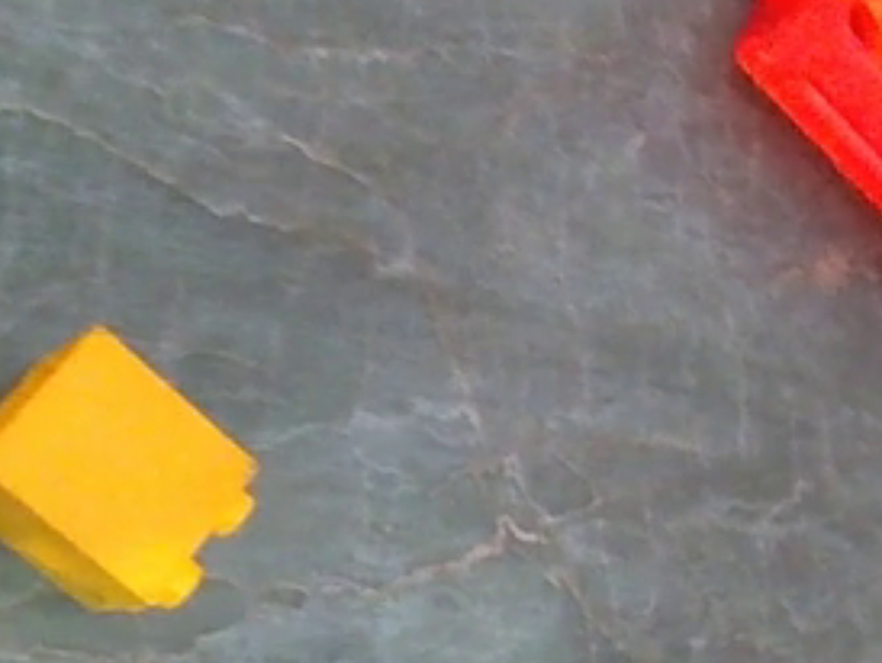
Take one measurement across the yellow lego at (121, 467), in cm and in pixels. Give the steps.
Actual size ≈ 3.8 cm
Edges: (36, 564), (181, 400)
Size in the image = √((181 - 36)² + (564 - 400)²) = 219 px
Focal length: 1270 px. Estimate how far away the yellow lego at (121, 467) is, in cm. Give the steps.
Distance from the camera = focal length × actual size / size in the image = 1270 × 3.8 / 219 = 22.0 cm
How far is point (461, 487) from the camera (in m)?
0.295
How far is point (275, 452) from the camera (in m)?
0.267
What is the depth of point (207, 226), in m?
0.269
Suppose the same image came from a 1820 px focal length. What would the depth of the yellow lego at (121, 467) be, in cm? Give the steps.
Distance from the camera = focal length × actual size / size in the image = 1820 × 3.8 / 219 = 31.6 cm
